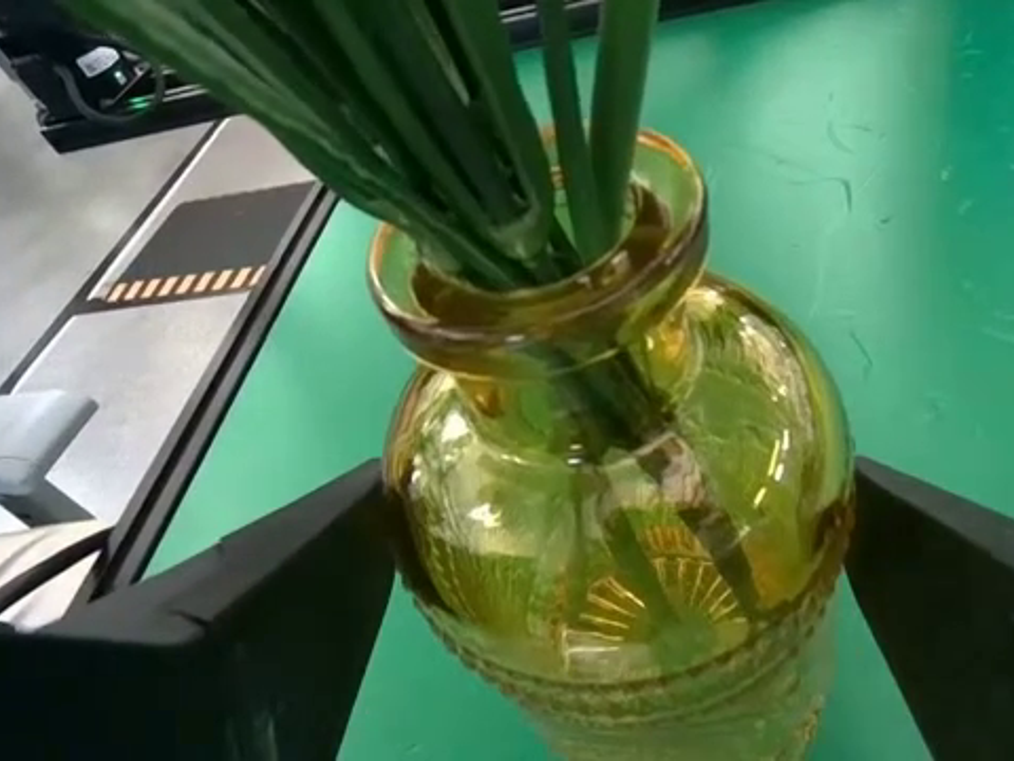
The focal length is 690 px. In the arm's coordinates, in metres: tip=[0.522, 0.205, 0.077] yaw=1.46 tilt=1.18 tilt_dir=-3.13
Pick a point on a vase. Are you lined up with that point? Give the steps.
Vase: pixel (620, 457)
Going straight down, the gripper lands at: (686, 695)
Gap right in the picture ≈ 0.005 m (measured in the arm's xy plane; from this camera angle, the point appears left of the landing spot)
Gap up in the picture ≈ -0.015 m (measured in the arm's xy plane; from this camera angle, the point appears above the landing spot)
Picture right, in the arm's axes = (cos(yaw), sin(yaw)) = (cos(1.46), sin(1.46)) = (0.111, 0.994)
Picture up, in the arm's axes = (-sin(yaw), cos(yaw)) = (-0.994, 0.111)
Move = gap right × picture right + gap up × picture up = 0.005 × (0.111, 0.994) + (-0.015) × (-0.994, 0.111) = (0.015, 0.003) m
New position = tip + move = (0.522, 0.205) + (0.015, 0.003) = (0.537, 0.208) m
Length of the move = √(0.015² + 0.003²) = 0.015 m
Lined up (within 0.02 m)? 0.015 < 0.02, so yes
